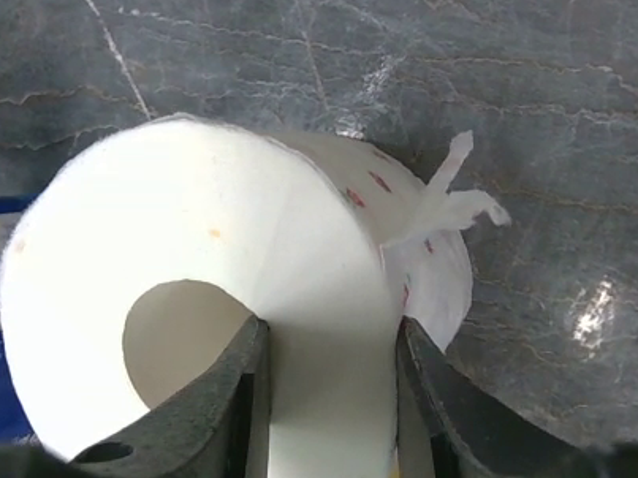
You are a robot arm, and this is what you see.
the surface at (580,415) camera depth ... 9.1 inches
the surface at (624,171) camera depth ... 8.5 inches
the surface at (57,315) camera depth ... 6.1 inches
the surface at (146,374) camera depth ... 6.0 inches
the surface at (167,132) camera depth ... 5.5 inches
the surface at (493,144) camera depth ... 9.0 inches
